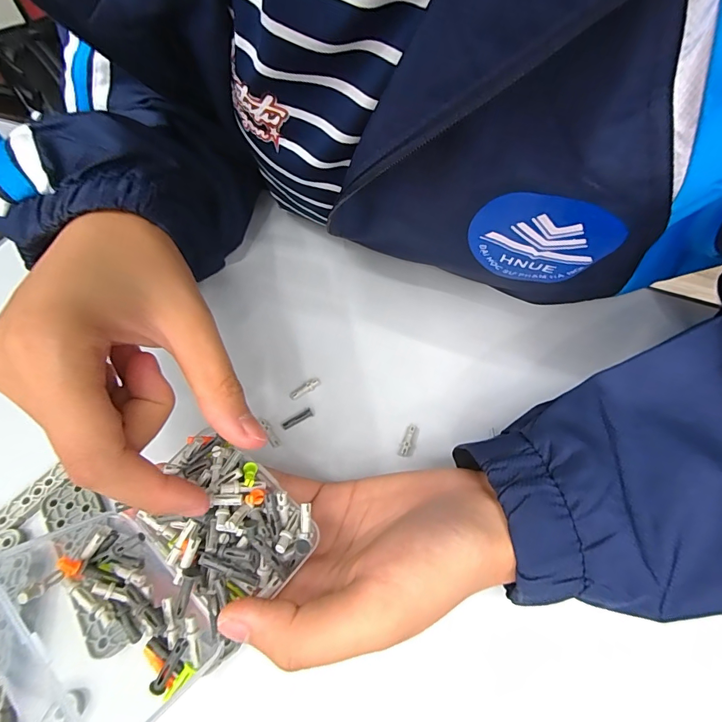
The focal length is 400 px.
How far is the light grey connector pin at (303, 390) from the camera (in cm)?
25.1
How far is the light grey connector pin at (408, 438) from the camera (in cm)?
23.6
